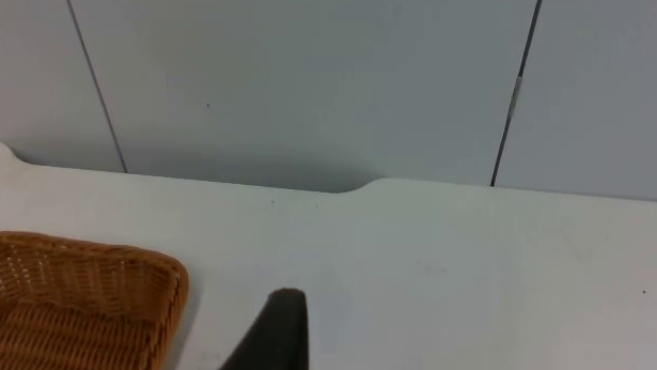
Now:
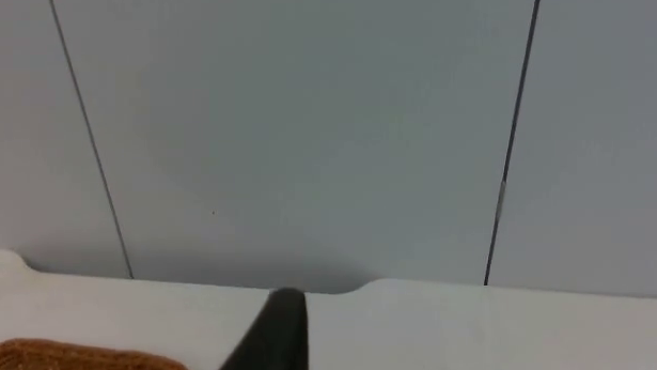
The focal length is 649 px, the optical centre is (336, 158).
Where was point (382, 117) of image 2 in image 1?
[391, 2]
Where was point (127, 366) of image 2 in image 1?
[119, 261]
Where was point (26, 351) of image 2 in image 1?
[14, 244]
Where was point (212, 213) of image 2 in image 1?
[206, 106]
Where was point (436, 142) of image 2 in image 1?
[449, 32]
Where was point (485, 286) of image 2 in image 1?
[492, 187]
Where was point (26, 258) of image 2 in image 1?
[14, 149]
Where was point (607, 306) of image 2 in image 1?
[617, 209]
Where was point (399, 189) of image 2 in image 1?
[405, 84]
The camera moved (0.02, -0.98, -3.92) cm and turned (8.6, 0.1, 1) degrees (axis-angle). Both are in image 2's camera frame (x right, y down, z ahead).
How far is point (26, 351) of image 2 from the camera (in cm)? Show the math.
In image 1: (14, 244)
Lens distortion: small
Without the rotation = (14, 244) rotated by (-8.6, -0.1, -1) degrees = (4, 352)
Shift in x = 4 - 26 = -22 px
Pixels from centre = 4 - 336 = -332 px
Depth = (focal length * move right - pixels from centre * move ahead) / shift = (649 * 0.02 - (-332) * (-3.92)) / (-22) = (12.98 - 1301.44) / (-22) = -1288.46 / (-22) = 58.6 cm
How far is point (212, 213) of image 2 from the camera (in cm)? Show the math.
In image 1: (206, 106)
Lens distortion: small
Without the rotation = (206, 106) rotated by (-8.6, -0.1, -1) degrees = (205, 206)
Shift in x = 205 - 212 = -7 px, too small to triangulate
Depth: about 69.2 cm
